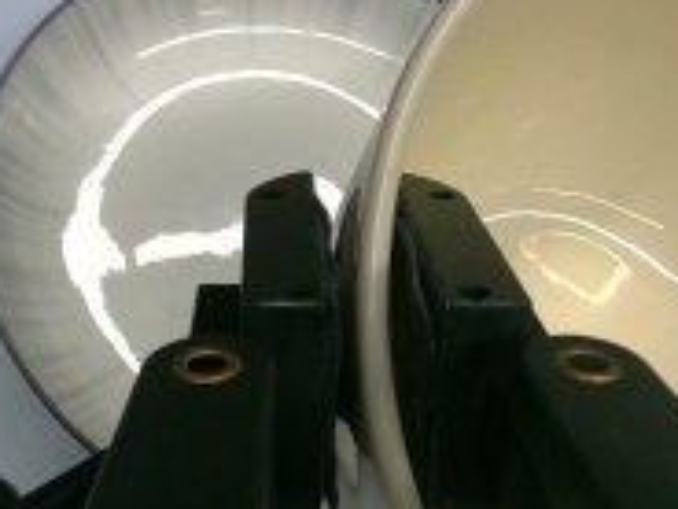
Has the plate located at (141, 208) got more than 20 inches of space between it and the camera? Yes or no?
no
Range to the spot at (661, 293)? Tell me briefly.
Roughly 5.9 inches.
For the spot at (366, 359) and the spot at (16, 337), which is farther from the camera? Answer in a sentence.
The spot at (16, 337) is deeper.
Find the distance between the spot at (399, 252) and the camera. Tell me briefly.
Roughly 3.7 inches.
